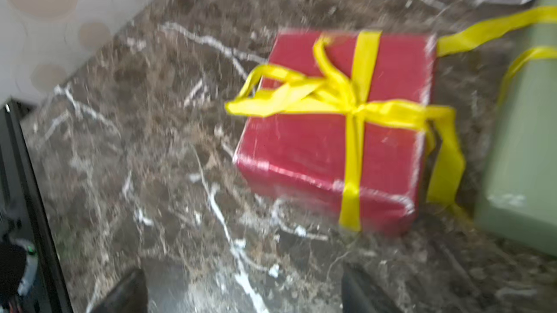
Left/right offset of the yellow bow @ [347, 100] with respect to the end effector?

77 mm right

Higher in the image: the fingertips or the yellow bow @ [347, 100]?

the yellow bow @ [347, 100]

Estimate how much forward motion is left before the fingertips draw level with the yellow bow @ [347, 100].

138 mm

